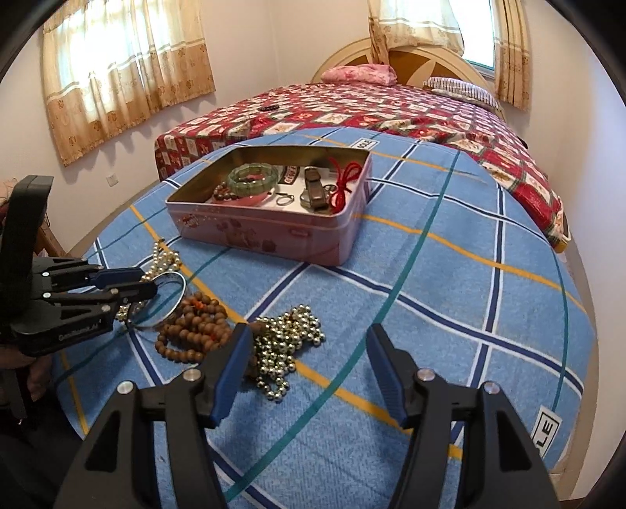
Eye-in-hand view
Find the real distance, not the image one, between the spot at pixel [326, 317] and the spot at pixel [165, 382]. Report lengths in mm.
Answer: Approximately 122 millimeters.
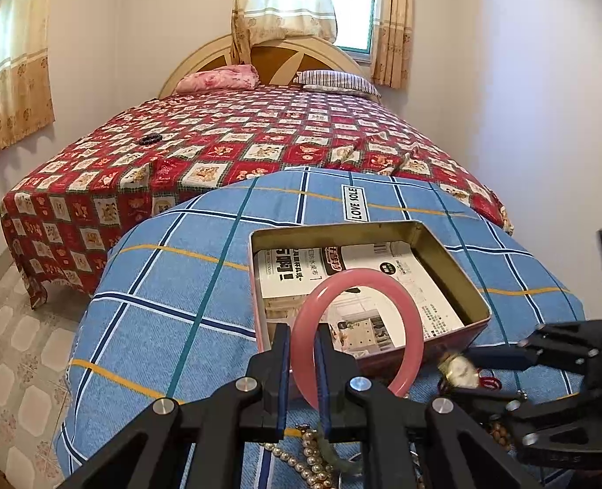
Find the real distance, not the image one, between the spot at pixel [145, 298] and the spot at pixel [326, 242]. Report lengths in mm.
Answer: Approximately 196 millimeters.
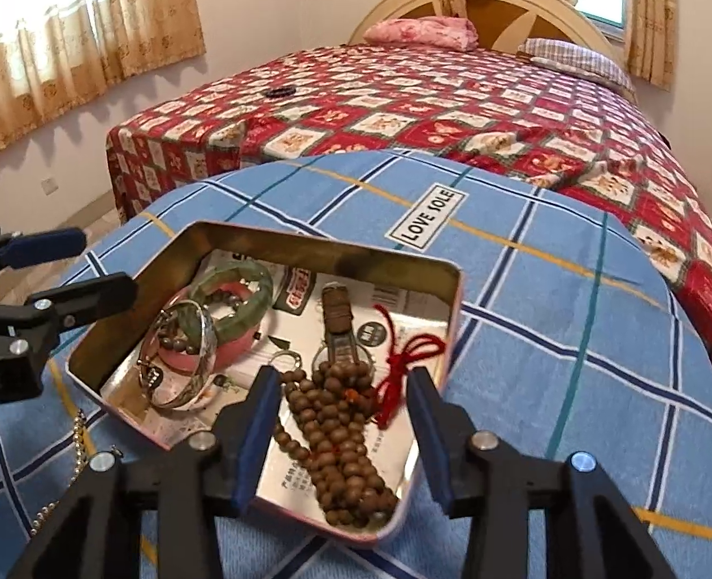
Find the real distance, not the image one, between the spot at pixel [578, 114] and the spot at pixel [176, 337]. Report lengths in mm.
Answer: Approximately 916 millimeters.
